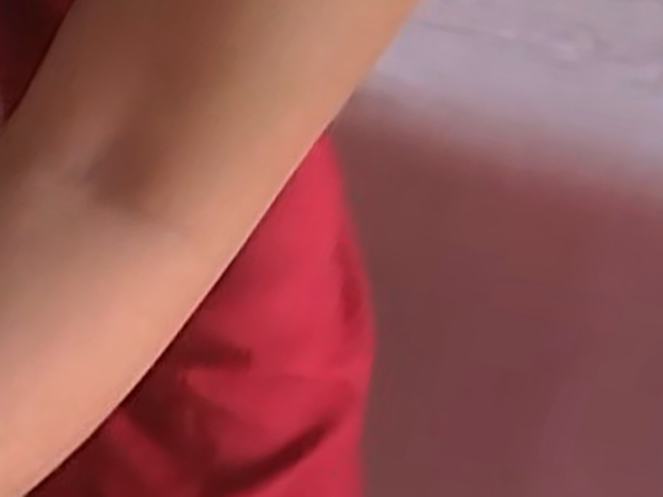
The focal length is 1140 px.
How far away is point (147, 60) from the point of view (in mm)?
262

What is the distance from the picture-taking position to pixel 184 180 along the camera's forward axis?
0.268 metres

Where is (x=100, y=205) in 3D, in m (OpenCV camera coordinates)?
(-0.056, -0.011, 0.273)

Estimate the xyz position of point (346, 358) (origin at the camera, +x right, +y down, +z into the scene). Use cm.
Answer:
(0.6, 4.7, 48.9)

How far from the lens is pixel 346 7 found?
9.94 inches

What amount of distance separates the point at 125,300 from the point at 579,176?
0.429m

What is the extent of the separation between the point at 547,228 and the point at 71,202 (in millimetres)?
414

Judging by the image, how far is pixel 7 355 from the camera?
0.257m

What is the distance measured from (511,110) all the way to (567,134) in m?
0.045

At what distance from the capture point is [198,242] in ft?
0.906

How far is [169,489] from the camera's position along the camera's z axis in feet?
1.593

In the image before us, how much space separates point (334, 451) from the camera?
0.494 m

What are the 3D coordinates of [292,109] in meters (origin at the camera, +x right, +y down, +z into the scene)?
(-0.009, -0.032, 0.266)

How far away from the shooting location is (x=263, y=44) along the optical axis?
0.251 m

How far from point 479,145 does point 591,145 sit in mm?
72

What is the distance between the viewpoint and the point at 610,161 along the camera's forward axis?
25.47 inches

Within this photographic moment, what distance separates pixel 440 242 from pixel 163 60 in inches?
17.48
